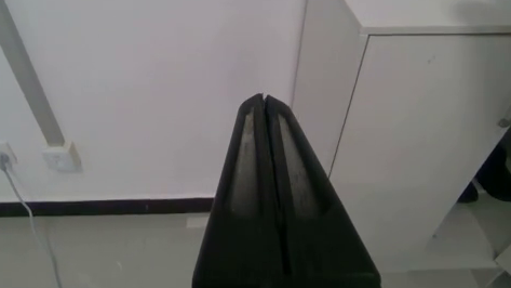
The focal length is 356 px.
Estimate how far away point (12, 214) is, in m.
0.952
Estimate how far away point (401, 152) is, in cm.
46.7
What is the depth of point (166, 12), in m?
0.594
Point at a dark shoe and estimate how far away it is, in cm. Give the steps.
Location: (497, 178)
Opposite edges: (479, 183), (510, 171)
Apparent span = sqrt((510 - 479)**2 + (183 - 171)**2) = 33 px
True span ~ 6.8 cm
Distance from the camera = focal length * true span / apparent span = 356 * 6.8 / 33 = 73.4 cm
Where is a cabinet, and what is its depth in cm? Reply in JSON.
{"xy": [410, 140], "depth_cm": 45.2}
